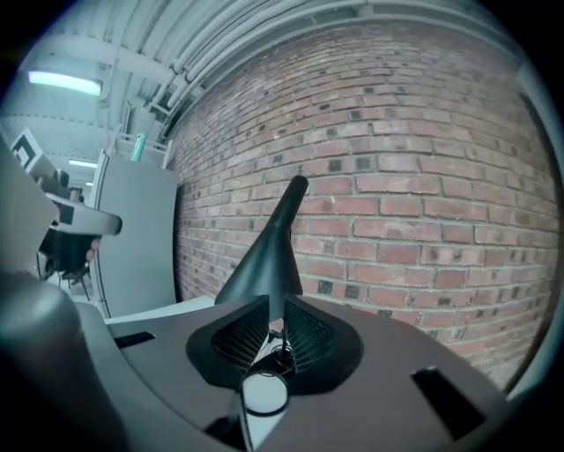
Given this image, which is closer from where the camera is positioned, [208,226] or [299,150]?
[299,150]

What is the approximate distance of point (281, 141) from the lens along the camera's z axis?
440mm

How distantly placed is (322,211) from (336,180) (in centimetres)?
9.6

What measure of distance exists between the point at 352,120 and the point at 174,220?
1271 millimetres

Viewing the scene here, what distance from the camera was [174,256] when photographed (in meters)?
0.899

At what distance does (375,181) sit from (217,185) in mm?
664

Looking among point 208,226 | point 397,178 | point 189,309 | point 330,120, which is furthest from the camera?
point 208,226

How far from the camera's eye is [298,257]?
40.0 cm

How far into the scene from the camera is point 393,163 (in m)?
0.272

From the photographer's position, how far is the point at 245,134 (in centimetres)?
53.5

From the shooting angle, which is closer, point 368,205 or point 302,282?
point 368,205

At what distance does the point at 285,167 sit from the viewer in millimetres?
431

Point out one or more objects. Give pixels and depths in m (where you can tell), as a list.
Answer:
- lamp (270, 247): 0.205 m
- ring (263, 394)

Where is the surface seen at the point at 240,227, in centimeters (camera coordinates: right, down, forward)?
(-17.1, -0.4, 52.5)

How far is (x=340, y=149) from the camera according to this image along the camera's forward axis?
13.47 inches

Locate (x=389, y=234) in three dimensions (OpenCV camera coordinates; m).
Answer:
(0.270, 0.015, 0.281)

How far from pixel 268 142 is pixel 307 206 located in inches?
12.19

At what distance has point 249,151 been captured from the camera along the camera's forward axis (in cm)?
51.5
